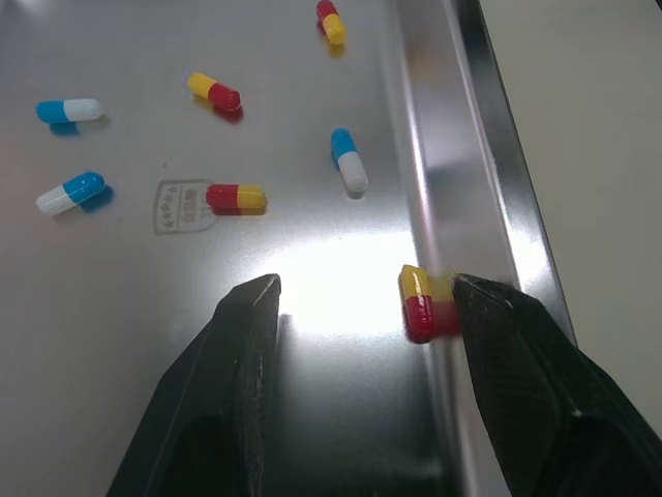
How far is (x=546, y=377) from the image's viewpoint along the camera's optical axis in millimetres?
63

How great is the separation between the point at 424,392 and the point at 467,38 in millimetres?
114

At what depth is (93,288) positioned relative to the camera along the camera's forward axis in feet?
0.411

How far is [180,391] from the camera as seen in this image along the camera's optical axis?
0.214ft

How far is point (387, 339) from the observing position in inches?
4.63

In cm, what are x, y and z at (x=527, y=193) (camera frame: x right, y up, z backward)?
(5.4, 1.6, -11.3)

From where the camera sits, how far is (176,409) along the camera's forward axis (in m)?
0.062

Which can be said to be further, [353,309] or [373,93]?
[373,93]

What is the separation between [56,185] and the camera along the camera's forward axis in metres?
0.139

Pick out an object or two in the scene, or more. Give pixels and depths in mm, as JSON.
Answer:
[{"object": "red-yellow capsule", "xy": [416, 302], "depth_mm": 118}]

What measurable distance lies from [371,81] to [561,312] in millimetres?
107

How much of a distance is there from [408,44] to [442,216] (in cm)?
7.6

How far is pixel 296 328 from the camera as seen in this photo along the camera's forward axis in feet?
0.390

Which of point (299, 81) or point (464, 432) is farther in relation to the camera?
point (299, 81)

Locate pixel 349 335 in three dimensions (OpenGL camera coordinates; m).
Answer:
(0.005, -0.025, -0.118)

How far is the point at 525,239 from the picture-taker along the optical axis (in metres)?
0.107

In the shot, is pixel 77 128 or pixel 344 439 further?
pixel 77 128
